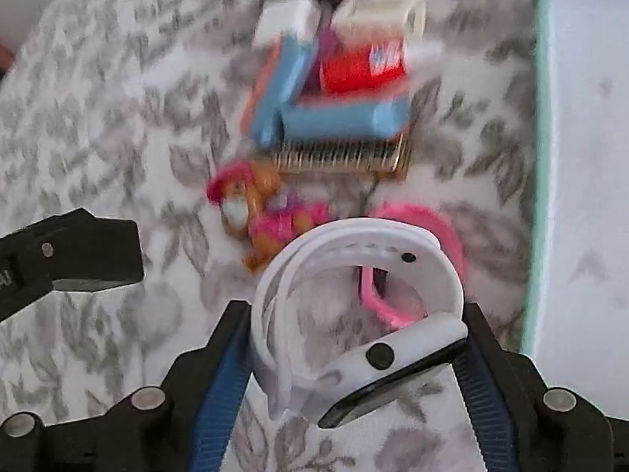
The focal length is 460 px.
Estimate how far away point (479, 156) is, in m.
0.23
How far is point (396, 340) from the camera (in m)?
0.10
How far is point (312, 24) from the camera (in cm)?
30.5
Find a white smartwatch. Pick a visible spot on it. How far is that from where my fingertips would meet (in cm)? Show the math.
Where the fingertips would meet: at (352, 316), depth ≈ 12.9 cm
White smartwatch: at (375, 373), depth ≈ 9.6 cm
Ahead = object depth − fingertip depth = 9.6 − 12.9 = -3.3 cm
Right of the fingertips ≈ 0.5 cm
Down from the fingertips ≈ 0.4 cm
Distance = √(ahead² + right² + down²) = √((-3.3)² + 0.5² + 0.4²) = 3.4 cm
